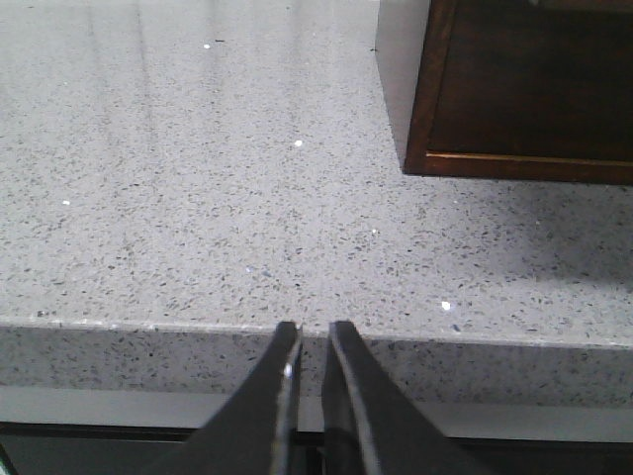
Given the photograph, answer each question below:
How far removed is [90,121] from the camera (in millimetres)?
340

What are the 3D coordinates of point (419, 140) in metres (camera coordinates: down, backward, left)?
(-0.044, -0.273, -0.058)

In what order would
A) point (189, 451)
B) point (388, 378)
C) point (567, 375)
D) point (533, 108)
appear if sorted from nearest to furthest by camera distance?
point (189, 451) < point (388, 378) < point (567, 375) < point (533, 108)

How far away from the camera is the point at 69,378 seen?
0.655 ft

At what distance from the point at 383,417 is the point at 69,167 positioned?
0.268m

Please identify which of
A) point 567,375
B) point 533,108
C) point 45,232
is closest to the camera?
point 567,375

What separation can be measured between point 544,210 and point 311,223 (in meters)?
0.124

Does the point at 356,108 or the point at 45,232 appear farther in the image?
the point at 356,108

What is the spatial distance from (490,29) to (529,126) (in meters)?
0.059

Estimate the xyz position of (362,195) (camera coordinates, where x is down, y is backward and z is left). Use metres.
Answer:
(-0.012, -0.268, -0.025)

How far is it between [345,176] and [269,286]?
101 millimetres

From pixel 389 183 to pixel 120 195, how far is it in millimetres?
148

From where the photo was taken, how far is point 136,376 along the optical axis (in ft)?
0.651

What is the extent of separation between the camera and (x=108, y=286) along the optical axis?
0.205m

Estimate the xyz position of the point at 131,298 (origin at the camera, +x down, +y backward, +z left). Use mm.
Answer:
(33, -200, 76)

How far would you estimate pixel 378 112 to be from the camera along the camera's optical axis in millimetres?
370

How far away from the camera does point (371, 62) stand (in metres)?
0.470

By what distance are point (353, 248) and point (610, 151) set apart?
0.160m

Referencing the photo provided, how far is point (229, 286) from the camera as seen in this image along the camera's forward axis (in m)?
0.207

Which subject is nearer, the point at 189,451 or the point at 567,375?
the point at 189,451

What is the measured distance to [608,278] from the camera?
217mm

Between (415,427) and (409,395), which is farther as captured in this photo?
(409,395)

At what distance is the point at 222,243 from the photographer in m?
0.230
